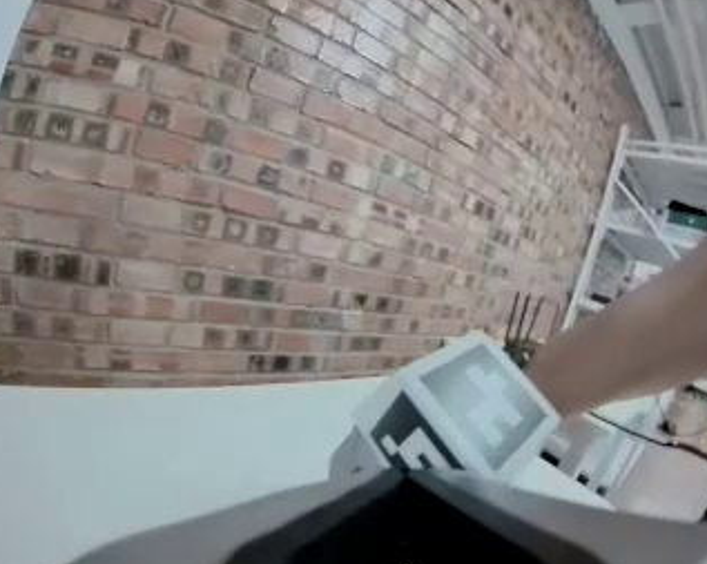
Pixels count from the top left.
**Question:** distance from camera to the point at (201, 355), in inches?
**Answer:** 26.9 in.

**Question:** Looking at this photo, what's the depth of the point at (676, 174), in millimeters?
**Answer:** 1240 mm.

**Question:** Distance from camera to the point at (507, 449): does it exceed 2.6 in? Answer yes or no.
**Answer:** Yes.

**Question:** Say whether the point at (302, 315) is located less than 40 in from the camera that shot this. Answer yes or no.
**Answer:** Yes.

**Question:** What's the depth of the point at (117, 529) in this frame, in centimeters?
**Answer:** 21.4 cm.

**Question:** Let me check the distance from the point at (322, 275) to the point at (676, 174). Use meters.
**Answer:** 1.845 m.

